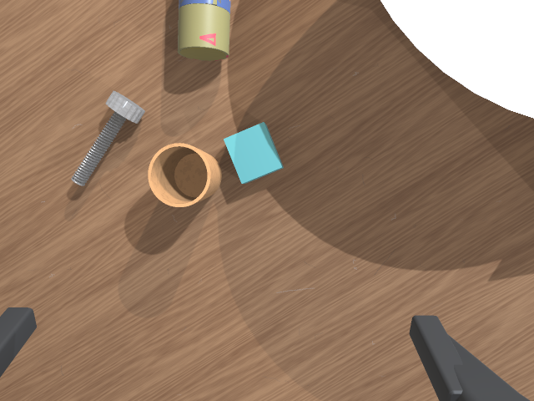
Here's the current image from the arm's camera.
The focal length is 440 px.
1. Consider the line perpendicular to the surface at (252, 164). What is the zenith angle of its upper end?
0 deg
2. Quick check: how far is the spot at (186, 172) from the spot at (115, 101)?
64 millimetres
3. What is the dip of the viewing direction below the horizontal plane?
84 deg
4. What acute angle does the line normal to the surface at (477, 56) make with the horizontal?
39 deg
